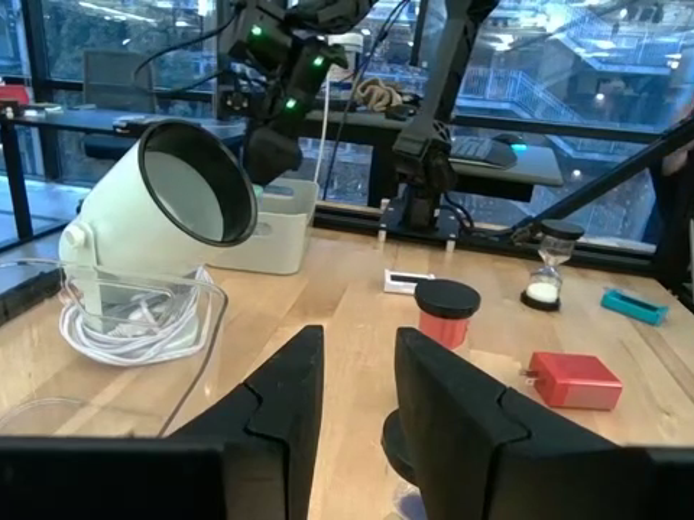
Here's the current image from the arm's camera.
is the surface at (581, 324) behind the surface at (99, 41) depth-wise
No
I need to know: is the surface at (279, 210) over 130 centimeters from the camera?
No
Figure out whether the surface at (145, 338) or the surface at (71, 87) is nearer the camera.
surface at (145, 338)
